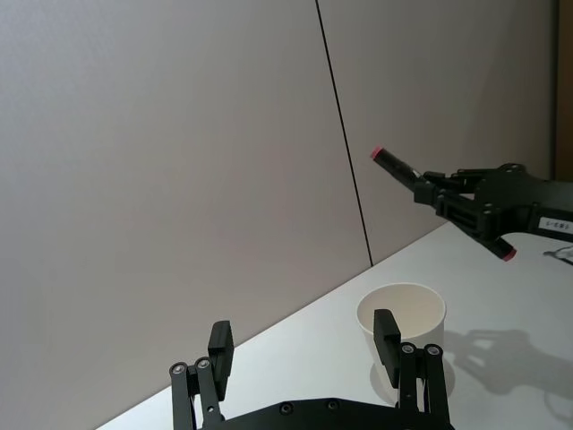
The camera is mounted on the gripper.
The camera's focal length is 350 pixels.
Input: Depth of the pen holder at pixel x=403, y=315 from the viewer?
Output: 37.0 cm.
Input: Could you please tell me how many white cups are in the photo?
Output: Just one.
Input: If you stretched a string from the pen holder at pixel x=403, y=315 straight to pixel x=0, y=123, how long would it be?
Output: 44.8 cm.
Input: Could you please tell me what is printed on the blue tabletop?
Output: The tabletop is white, with no printing visible.
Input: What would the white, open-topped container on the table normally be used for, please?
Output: Holding drinks or small items.
Input: closest to cam between pixel x=363, y=234 and pixel x=111, y=136?
Output: Pixel x=111, y=136.
